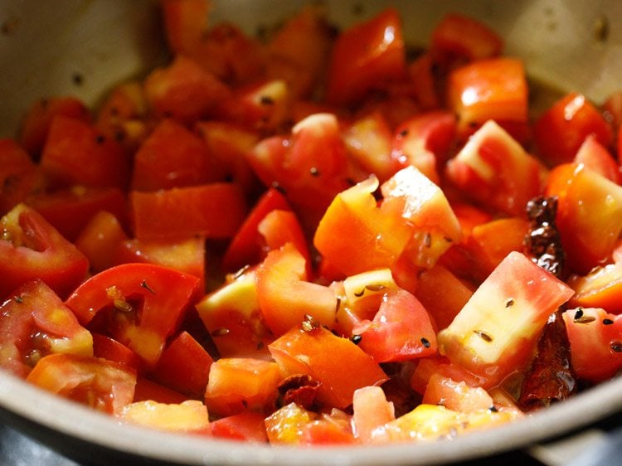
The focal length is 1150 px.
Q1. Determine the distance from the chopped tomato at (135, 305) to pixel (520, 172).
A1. 10.2 centimeters

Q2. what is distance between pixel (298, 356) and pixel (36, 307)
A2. 6.0 centimeters

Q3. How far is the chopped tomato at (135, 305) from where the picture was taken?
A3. 27.1 centimeters

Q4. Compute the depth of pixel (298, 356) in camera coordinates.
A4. 25.7 centimeters

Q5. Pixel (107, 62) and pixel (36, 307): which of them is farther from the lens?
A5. Pixel (107, 62)

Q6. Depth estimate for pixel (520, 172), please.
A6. 29.3 centimeters

